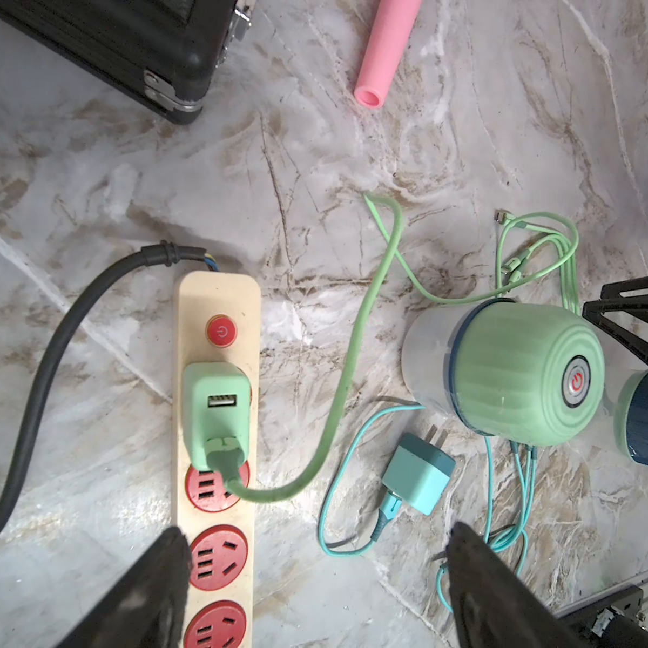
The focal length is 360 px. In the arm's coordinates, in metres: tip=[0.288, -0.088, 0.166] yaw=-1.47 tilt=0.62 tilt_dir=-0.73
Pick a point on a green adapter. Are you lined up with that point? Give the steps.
Green adapter: pixel (218, 390)
Spot straight below the gripper: (242, 450)
Error right in the image ~ -0.008 m
Error up in the image ~ 0.024 m
Image right, in the arm's axes = (cos(yaw), sin(yaw)) = (cos(-1.47), sin(-1.47)) = (0.101, -0.995)
Image up, in the arm's axes = (-sin(yaw), cos(yaw)) = (0.995, 0.101)
Move = error right * image right + error up * image up = -0.008 * (0.101, -0.995) + 0.024 * (0.995, 0.101) = (0.023, 0.010) m
New position = tip + move = (0.288, -0.088) + (0.023, 0.010) = (0.311, -0.078) m
Distance to move = sqrt(0.023**2 + 0.010**2) = 0.025 m
Lined up (within 0.02 m)? 0.025 >= 0.02, so no
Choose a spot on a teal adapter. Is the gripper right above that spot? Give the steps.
Teal adapter: pixel (419, 471)
Spot straight below the gripper: (242, 450)
Error right in the image ~ 0.148 m
Error up in the image ~ -0.056 m
Image right, in the arm's axes = (cos(yaw), sin(yaw)) = (cos(-1.47), sin(-1.47)) = (0.101, -0.995)
Image up, in the arm's axes = (-sin(yaw), cos(yaw)) = (0.995, 0.101)
Move = error right * image right + error up * image up = 0.148 * (0.101, -0.995) + (-0.056) * (0.995, 0.101) = (-0.041, -0.153) m
New position = tip + move = (0.288, -0.088) + (-0.041, -0.153) = (0.247, -0.241) m
Distance to move = sqrt((-0.041)**2 + (-0.153)**2) = 0.158 m
Lined up (within 0.02 m)? 0.158 >= 0.02, so no
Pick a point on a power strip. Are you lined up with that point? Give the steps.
Power strip: pixel (218, 298)
Spot straight below the gripper: (242, 450)
Error right in the image ~ 0.003 m
Error up in the image ~ 0.064 m
Image right, in the arm's axes = (cos(yaw), sin(yaw)) = (cos(-1.47), sin(-1.47)) = (0.101, -0.995)
Image up, in the arm's axes = (-sin(yaw), cos(yaw)) = (0.995, 0.101)
Move = error right * image right + error up * image up = 0.003 * (0.101, -0.995) + 0.064 * (0.995, 0.101) = (0.064, 0.003) m
New position = tip + move = (0.288, -0.088) + (0.064, 0.003) = (0.352, -0.085) m
Distance to move = sqrt(0.064**2 + 0.003**2) = 0.064 m
Lined up (within 0.02 m)? 0.064 >= 0.02, so no
